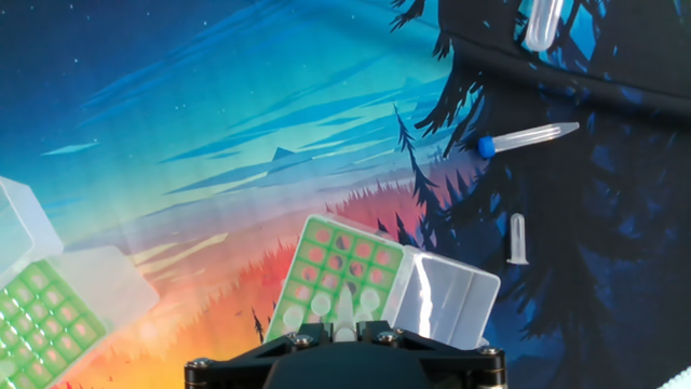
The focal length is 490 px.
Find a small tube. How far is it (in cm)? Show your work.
Pixel: (541, 34)
Edge pixels: (530, 21), (556, 27)
Apparent size = √((556 - 530)² + (27 - 21)²) = 27 px
True size ≈ 2.7 cm
Depth = focal length × true size / apparent size = 490 × 2.7 / 27 = 49.0 cm
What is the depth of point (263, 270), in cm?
54.0
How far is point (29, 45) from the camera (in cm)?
53.4
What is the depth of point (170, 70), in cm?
53.3
